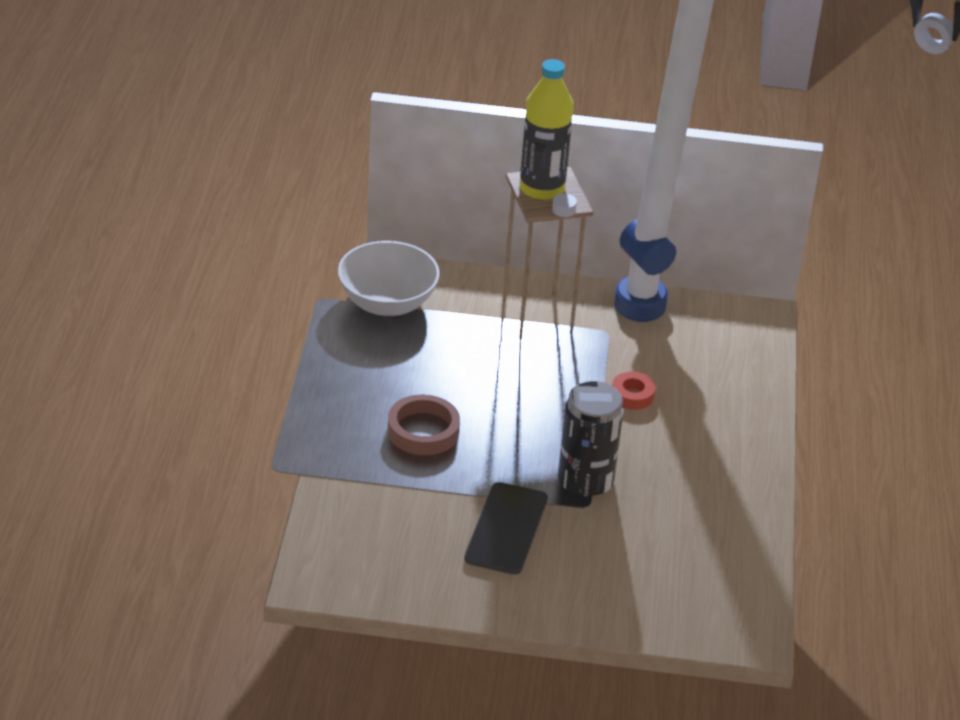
Quick sanity check: the phone at x=506, y=528 more than 2 metres out from the camera? -> Yes.
how far away is the bottle at x=547, y=135 from the phone at x=506, y=528
Use meters. Round it. -> 0.5 metres.
how far apart the spot at pixel x=873, y=141 and the jar at x=590, y=438
Use meters. Round it. -> 2.4 metres.
How far off is the jar at x=590, y=438 from whoever took this picture (meters)? Round it. -> 2.9 metres.
I want to know how far the bottle at x=547, y=135 is from the camera. Use meters. Round it. -> 3.1 metres.
what is distance of the spot at pixel x=829, y=615 to the camera
Use meters. Round it. -> 3.9 metres.
is the spot at pixel x=339, y=295 closer than 2.1 metres to the camera -> No.
